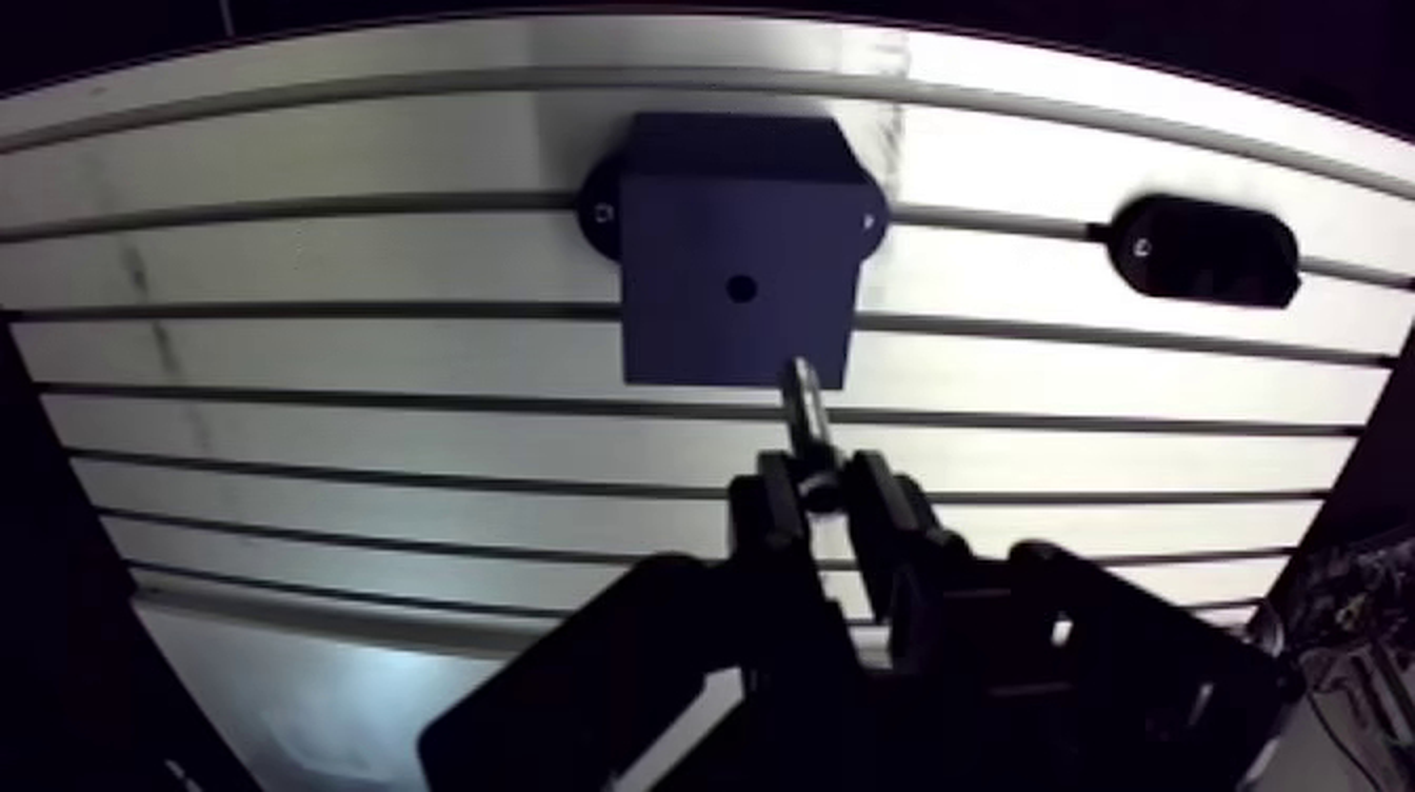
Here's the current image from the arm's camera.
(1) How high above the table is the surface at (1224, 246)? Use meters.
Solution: roughly 0.024 meters
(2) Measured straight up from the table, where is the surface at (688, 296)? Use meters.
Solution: roughly 0.070 meters
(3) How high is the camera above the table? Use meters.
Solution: roughly 0.294 meters
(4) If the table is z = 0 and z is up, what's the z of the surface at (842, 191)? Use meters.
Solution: roughly 0.070 meters
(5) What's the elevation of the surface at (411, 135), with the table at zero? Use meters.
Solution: roughly 0.000 meters
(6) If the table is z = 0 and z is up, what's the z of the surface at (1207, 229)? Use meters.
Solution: roughly 0.015 meters
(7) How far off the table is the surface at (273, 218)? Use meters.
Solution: roughly 0.000 meters
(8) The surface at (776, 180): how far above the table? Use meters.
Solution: roughly 0.068 meters
